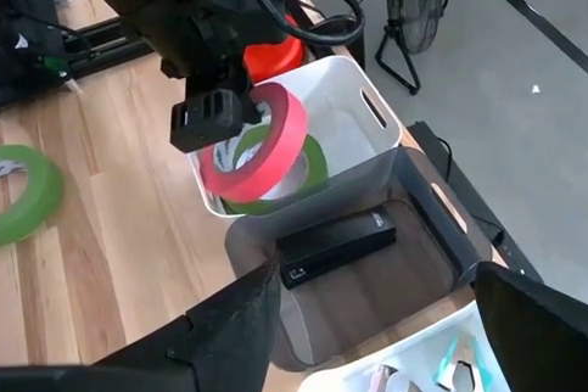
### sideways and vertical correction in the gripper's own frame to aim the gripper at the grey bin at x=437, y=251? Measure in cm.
right: 8, down: 12

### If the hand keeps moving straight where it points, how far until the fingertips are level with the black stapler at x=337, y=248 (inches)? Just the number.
9

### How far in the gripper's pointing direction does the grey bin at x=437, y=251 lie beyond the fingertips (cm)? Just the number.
27

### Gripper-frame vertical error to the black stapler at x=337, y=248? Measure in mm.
down: 107

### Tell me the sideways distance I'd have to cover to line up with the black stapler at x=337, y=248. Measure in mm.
left: 19

